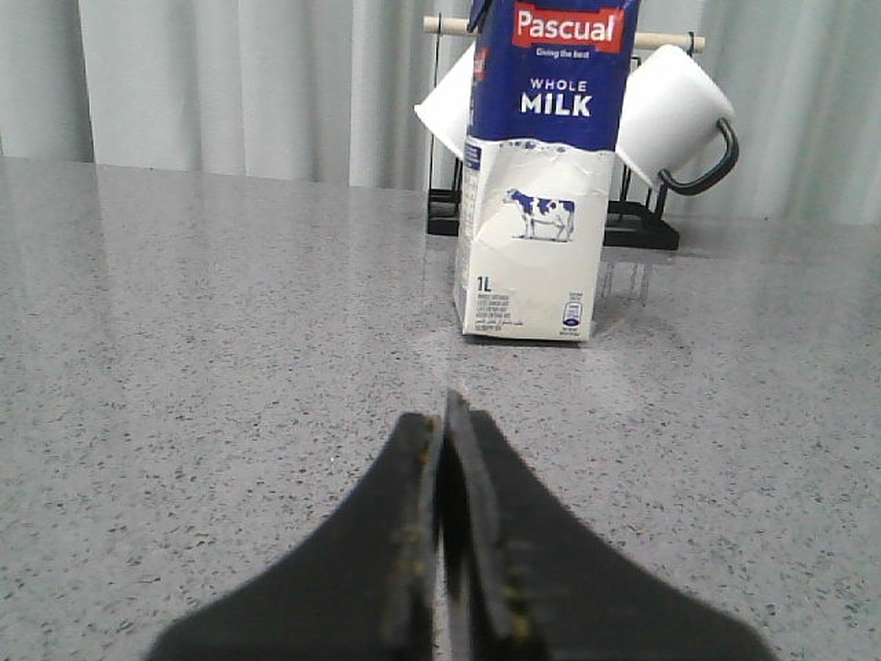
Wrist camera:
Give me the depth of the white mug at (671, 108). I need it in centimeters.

53.0

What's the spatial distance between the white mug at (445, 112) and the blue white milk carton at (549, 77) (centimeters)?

21.5

